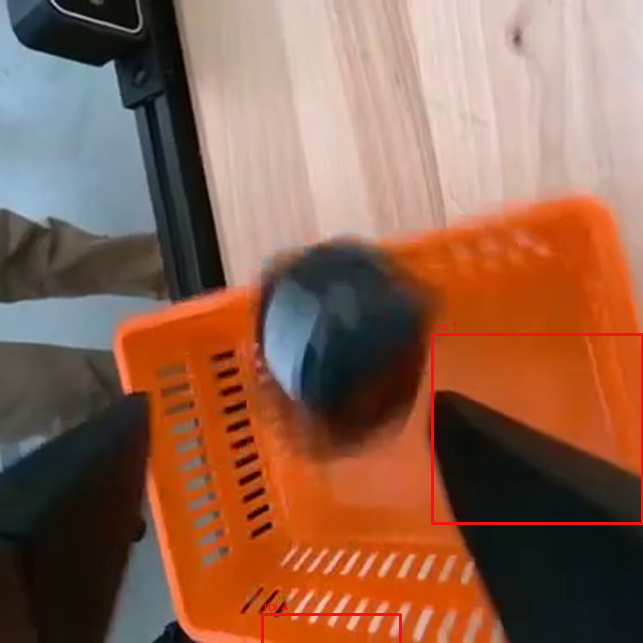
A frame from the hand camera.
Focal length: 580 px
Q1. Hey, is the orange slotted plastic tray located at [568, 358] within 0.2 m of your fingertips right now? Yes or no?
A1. Yes

